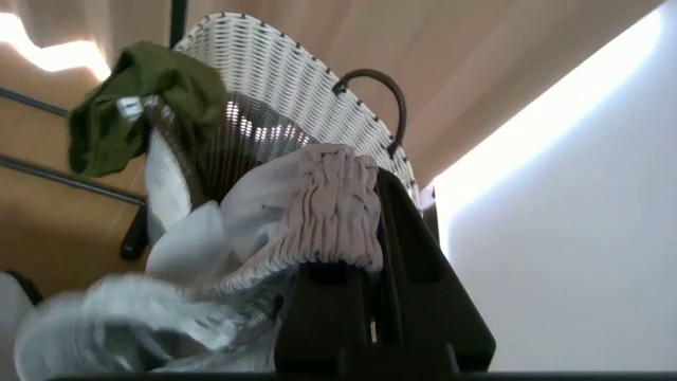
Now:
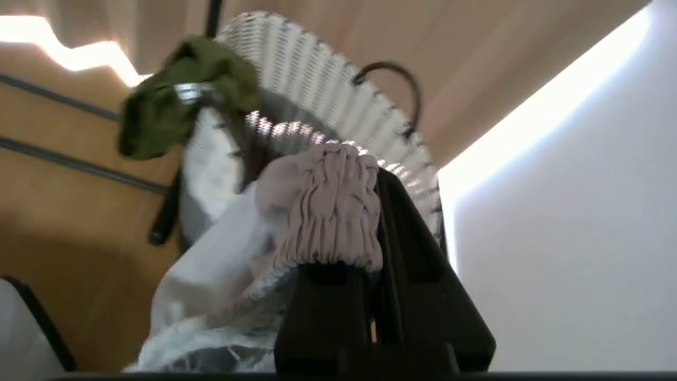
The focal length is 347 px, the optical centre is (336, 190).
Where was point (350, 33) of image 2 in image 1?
[340, 34]
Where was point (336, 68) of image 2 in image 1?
[317, 74]
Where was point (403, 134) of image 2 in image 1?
[387, 148]
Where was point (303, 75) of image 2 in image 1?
[283, 81]
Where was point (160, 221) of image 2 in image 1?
[132, 235]
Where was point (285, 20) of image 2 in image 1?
[261, 22]
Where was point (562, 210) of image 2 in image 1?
[560, 226]
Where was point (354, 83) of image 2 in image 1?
[336, 91]
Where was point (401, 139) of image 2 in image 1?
[385, 152]
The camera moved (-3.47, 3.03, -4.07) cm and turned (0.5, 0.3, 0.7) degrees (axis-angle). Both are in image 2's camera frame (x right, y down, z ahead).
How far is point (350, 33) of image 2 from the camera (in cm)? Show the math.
Same point in image 1: (340, 34)
Lens distortion: small
Without the rotation = (340, 34) rotated by (-0.5, -0.3, -0.7) degrees = (336, 38)
Disparity in x = 336 - 350 = -14 px
Pixels from centre = 336 - 336 = 0 px
Depth = (focal length * move right - pixels from centre * move ahead) / disparity = (347 * (-3.47) - 0 * (-4.07)) / (-14) = (-1204.09 - 0) / (-14) = -1204.09 / (-14) = 86.0 cm
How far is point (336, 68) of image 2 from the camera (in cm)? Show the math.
Same point in image 1: (317, 74)
Lens distortion: small
Without the rotation = (317, 74) rotated by (-0.5, -0.3, -0.7) degrees = (314, 78)
Disparity in x = 314 - 336 = -22 px
Pixels from centre = 314 - 336 = -22 px
Depth = (focal length * move right - pixels from centre * move ahead) / disparity = (347 * (-3.47) - (-22) * (-4.07)) / (-22) = (-1204.09 - 89.54) / (-22) = -1293.63 / (-22) = 58.8 cm
